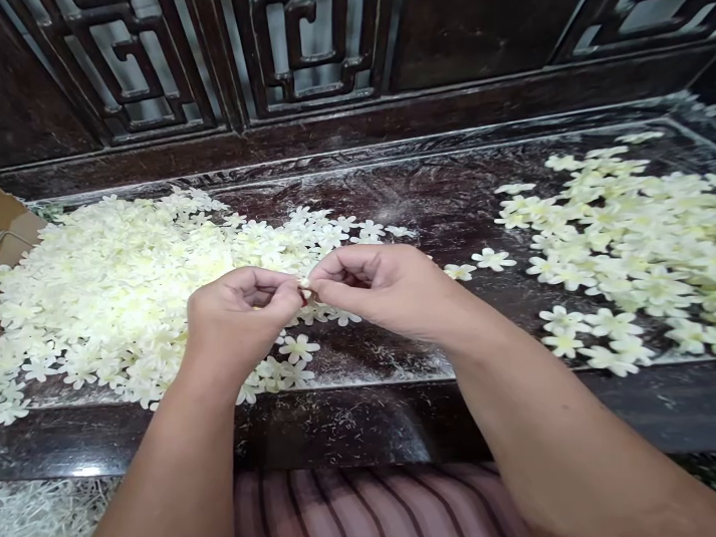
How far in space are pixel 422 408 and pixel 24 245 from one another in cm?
48.5

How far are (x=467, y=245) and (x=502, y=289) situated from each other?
7.0 cm

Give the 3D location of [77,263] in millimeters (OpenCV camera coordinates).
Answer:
(-297, -10, 270)

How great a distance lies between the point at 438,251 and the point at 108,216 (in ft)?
1.263

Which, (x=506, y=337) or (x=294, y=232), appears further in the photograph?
(x=294, y=232)

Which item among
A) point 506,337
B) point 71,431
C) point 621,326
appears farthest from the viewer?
point 621,326

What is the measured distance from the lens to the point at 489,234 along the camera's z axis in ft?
1.312

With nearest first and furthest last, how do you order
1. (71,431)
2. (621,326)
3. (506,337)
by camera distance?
(506,337) → (71,431) → (621,326)

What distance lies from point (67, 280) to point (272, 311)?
268 millimetres

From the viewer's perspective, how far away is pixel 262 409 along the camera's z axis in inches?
9.69

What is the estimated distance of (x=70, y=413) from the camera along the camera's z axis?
0.218m

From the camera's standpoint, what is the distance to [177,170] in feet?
1.440

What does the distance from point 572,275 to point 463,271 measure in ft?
0.280

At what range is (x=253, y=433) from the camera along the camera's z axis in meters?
0.234

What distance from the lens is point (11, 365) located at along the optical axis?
22.8 cm

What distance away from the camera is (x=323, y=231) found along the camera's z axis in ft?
1.227

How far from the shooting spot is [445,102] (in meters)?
0.478

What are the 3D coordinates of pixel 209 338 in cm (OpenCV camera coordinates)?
(-8.6, 5.5, 16.7)

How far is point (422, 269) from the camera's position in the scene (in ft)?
0.644

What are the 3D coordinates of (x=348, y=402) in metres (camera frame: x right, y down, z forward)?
(-0.008, 0.147, 0.261)

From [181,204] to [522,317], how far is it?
0.417 m

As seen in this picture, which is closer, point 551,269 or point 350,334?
point 350,334
